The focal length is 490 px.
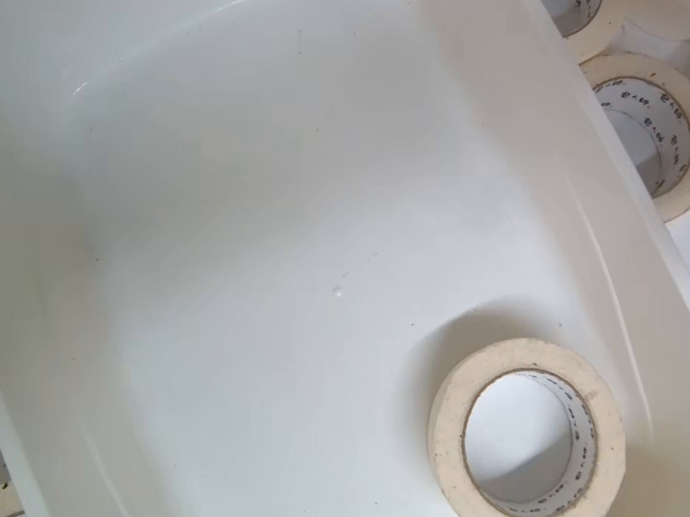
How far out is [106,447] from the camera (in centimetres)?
28.9

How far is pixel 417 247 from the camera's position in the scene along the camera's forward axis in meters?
0.331

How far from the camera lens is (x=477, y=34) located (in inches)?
12.89

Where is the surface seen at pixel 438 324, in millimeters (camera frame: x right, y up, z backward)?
(63, -42, -318)

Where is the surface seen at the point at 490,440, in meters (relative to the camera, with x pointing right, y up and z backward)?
(0.095, -0.110, -0.297)

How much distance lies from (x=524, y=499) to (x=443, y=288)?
0.137 metres

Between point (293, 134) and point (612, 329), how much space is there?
9.63 inches

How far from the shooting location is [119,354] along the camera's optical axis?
1.099ft

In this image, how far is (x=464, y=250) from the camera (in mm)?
327

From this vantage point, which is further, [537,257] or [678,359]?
[537,257]

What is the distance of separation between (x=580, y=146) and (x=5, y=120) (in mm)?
350

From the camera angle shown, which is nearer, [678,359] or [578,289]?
[678,359]

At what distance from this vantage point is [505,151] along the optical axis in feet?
1.103

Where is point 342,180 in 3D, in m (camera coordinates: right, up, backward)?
(0.001, 0.048, -0.346)

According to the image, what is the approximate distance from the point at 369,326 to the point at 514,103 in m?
0.165

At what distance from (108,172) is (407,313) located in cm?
22.1

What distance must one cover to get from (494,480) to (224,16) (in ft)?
1.157

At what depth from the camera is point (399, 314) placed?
0.322 m

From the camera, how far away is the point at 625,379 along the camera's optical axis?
0.283 meters

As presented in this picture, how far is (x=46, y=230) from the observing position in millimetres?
347
